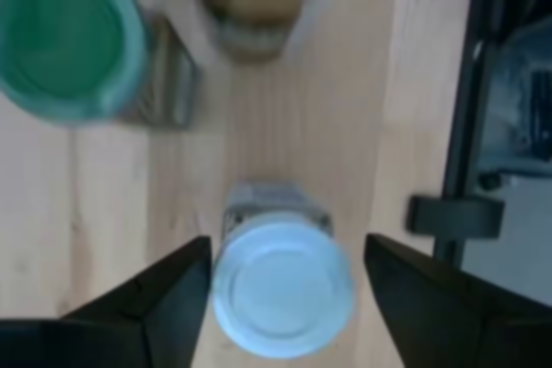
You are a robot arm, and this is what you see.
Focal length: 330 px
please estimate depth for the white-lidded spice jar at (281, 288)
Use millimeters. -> 101mm
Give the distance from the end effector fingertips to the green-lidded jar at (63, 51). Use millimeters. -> 87mm
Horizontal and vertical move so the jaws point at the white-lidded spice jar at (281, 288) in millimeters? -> 2mm left and 9mm down
